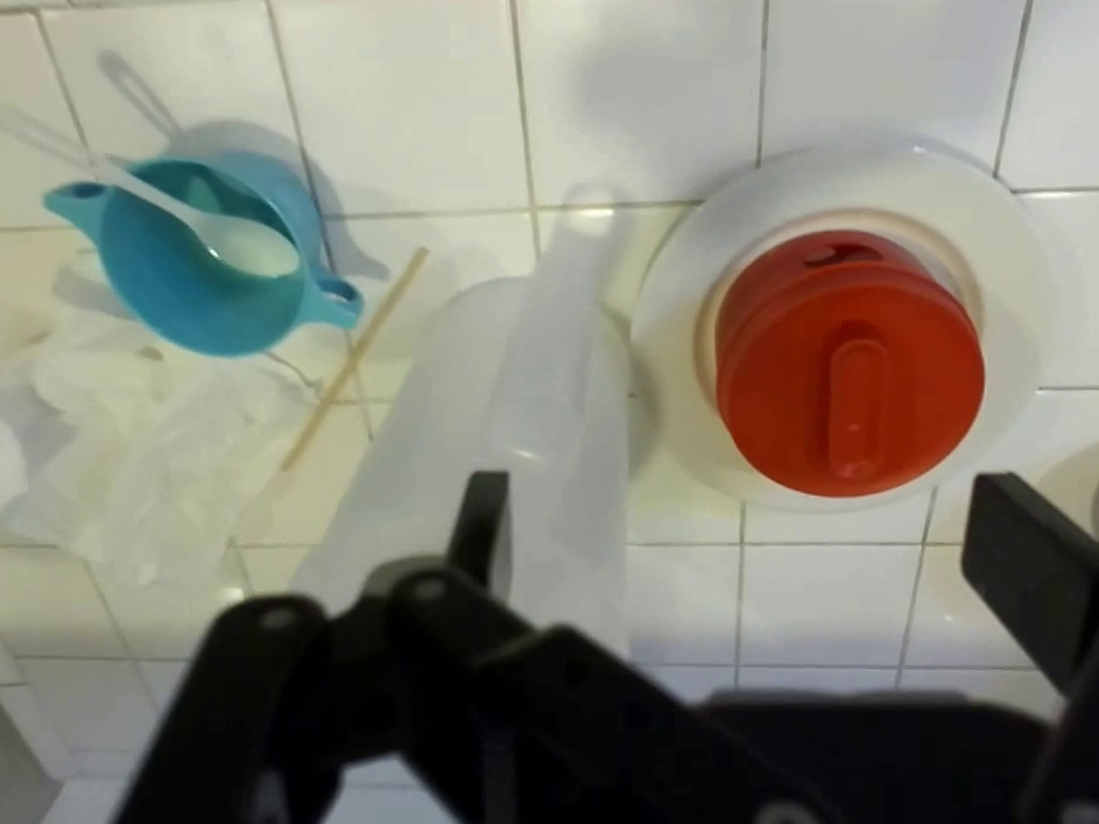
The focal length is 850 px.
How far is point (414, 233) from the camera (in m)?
0.45
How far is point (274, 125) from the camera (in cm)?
42.2
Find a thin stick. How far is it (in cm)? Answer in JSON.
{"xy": [422, 254], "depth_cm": 45.4}
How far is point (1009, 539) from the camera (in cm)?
14.4
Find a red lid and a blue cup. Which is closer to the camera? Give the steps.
Red lid: pixel (846, 338), depth: about 36.1 cm
Blue cup: pixel (225, 312), depth: about 43.6 cm
Depths: 36.1 < 43.6
Answer: red lid
